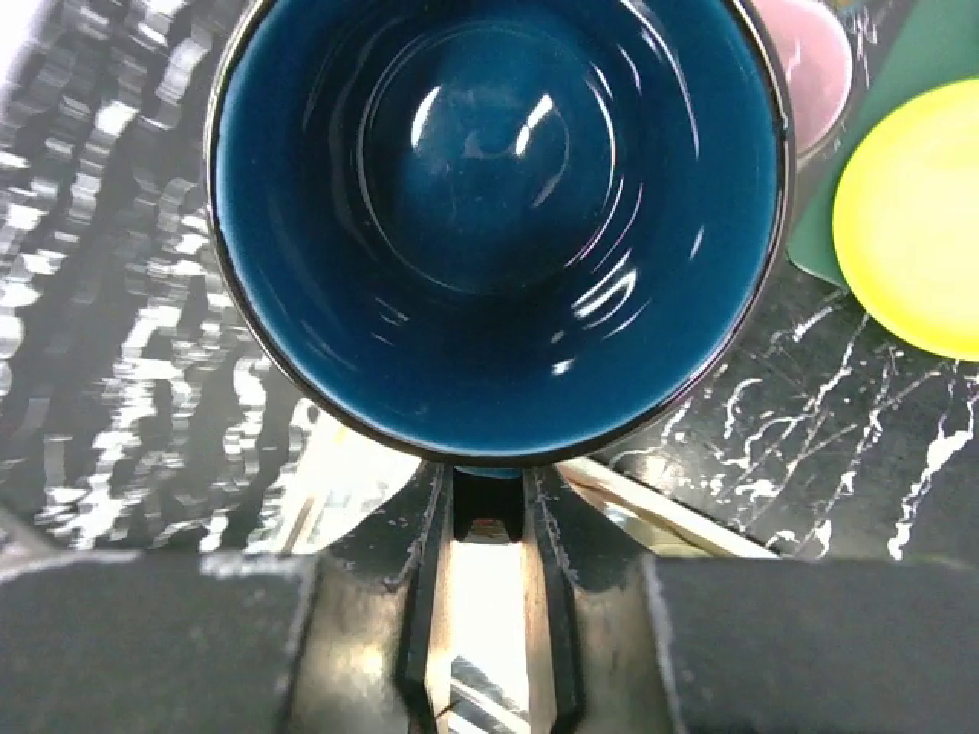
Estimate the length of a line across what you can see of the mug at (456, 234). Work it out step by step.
Actual size: about 9.7 cm
Opposite edges: (213, 234), (783, 234)
Size in the image = 783 - 213 = 570 px
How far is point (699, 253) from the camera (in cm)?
11.6
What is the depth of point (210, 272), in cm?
43.4
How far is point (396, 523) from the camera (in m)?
0.091
